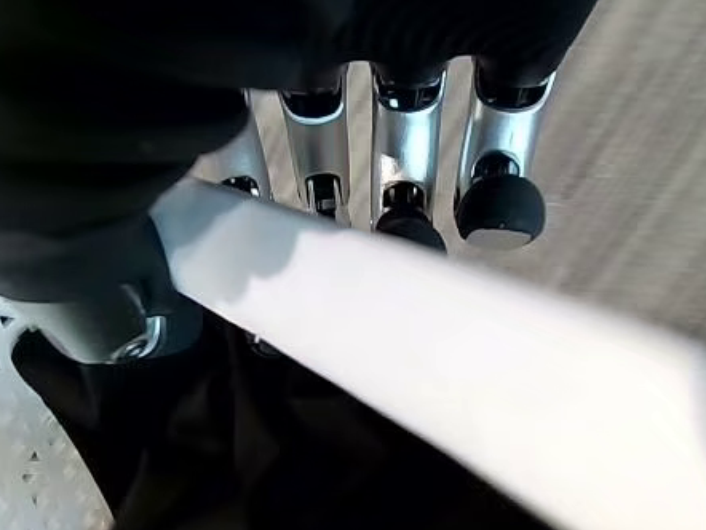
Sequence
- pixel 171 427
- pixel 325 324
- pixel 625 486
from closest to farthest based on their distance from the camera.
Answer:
pixel 625 486 → pixel 325 324 → pixel 171 427

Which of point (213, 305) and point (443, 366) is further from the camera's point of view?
point (213, 305)

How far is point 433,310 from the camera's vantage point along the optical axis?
7.0 cm

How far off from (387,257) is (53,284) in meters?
0.05

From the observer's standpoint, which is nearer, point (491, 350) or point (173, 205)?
point (491, 350)

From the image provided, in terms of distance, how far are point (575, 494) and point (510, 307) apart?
26mm

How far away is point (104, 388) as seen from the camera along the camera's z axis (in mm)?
155

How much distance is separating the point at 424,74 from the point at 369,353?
1.97 inches

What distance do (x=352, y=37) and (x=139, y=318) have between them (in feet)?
0.20

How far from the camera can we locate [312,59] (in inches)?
2.74

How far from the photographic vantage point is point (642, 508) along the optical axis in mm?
57

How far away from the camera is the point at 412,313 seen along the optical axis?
0.07m

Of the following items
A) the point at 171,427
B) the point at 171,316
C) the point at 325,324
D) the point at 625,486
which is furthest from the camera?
the point at 171,427

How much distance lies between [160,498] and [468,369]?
5.14 inches

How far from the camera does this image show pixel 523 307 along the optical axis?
0.217ft

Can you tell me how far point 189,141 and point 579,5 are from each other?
5.9 cm

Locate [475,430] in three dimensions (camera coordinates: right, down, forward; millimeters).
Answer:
(17, 24, 70)

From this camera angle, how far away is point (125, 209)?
0.07 metres

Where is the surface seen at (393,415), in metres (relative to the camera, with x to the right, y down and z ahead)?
(0.007, 0.025, 0.082)

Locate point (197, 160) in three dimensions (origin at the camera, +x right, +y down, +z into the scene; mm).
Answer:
(-21, -14, 70)

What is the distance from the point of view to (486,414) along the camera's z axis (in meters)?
0.07

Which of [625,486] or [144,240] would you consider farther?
[144,240]

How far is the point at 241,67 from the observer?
59mm
